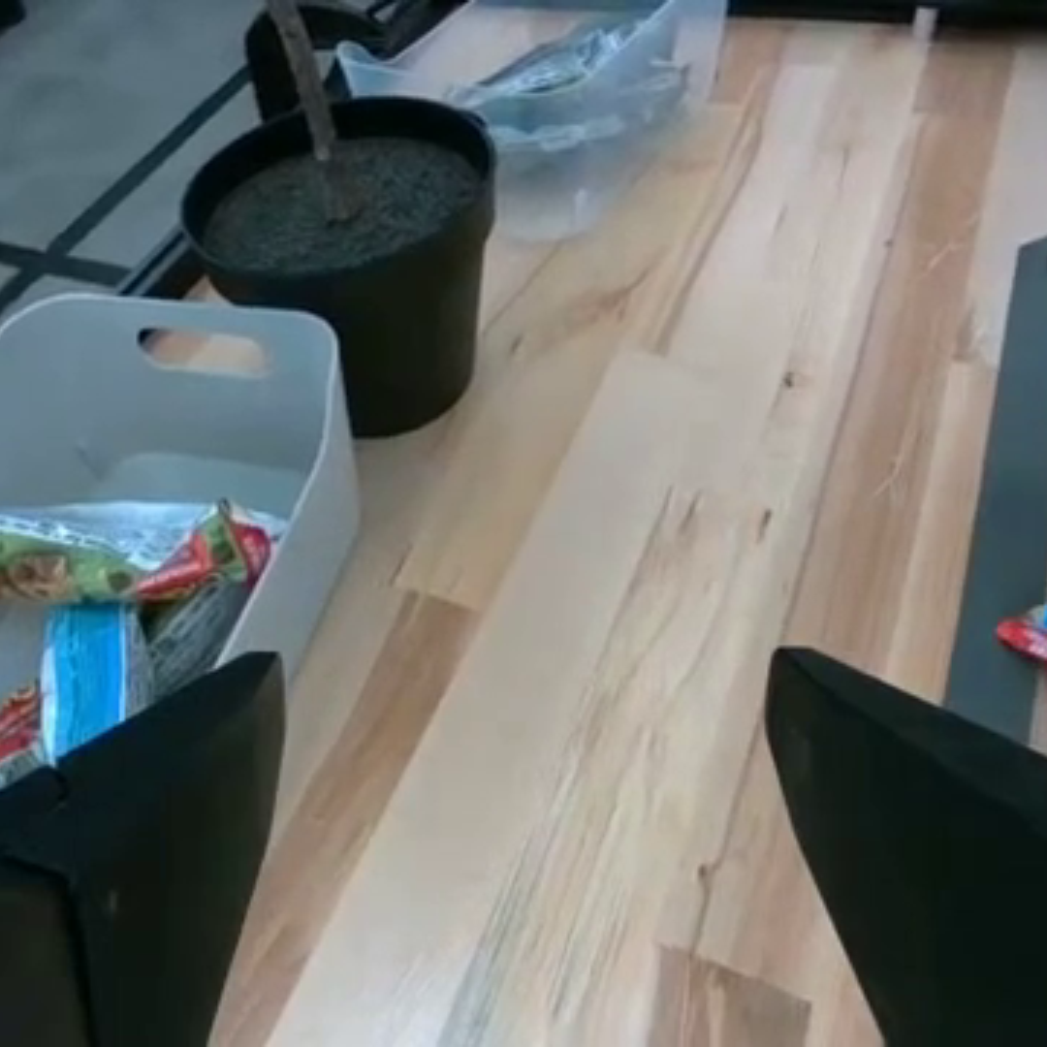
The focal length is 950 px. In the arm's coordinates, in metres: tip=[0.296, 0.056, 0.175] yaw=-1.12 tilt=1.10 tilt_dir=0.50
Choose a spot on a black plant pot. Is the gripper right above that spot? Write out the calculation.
Black plant pot: pixel (396, 303)
Where the gripper would land: below the picture
Error right in the picture: about -0.039 m
Error up in the picture: about 0.237 m
Picture right, in the arm's axes = (cos(yaw), sin(yaw)) = (cos(-1.12), sin(-1.12)) = (0.436, -0.900)
Picture up, in the arm's axes = (-sin(yaw), cos(yaw)) = (0.900, 0.436)
Move = error right * picture right + error up * picture up = -0.039 * (0.436, -0.900) + 0.237 * (0.900, 0.436) = (0.196, 0.138) m
New position = tip + move = (0.296, 0.056) + (0.196, 0.138) = (0.492, 0.194) m
Distance to move = sqrt(0.196^2 + 0.138^2) = 0.240 m
Lined up (within 0.02 m)? 0.240 >= 0.02, so no
